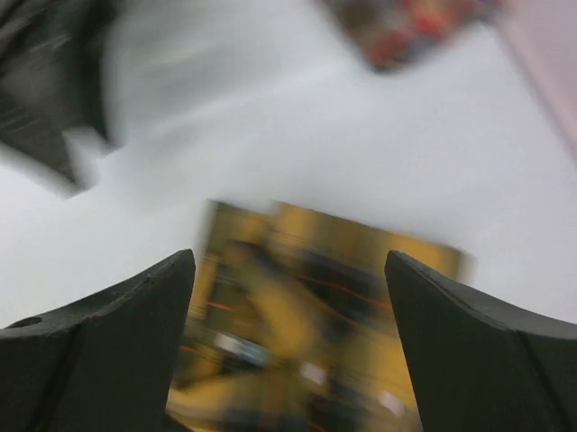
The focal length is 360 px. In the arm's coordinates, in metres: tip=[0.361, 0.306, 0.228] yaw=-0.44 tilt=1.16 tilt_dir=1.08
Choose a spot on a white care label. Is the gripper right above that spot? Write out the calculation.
White care label: pixel (389, 400)
Spot straight below the gripper: (270, 283)
Error right in the image ≈ 0.103 m
Error up in the image ≈ -0.102 m
Image right, in the arm's axes = (cos(yaw), sin(yaw)) = (cos(-0.44), sin(-0.44)) = (0.905, -0.426)
Image up, in the arm's axes = (-sin(yaw), cos(yaw)) = (0.426, 0.905)
Move = error right × image right + error up × image up = 0.103 × (0.905, -0.426) + (-0.102) × (0.426, 0.905) = (0.050, -0.136) m
Target = tip + move = (0.361, 0.306) + (0.050, -0.136) = (0.411, 0.170) m
Length of the move = √(0.050² + (-0.136)²) = 0.145 m
Lined up (within 0.02 m)? 0.145 ≥ 0.02, so no
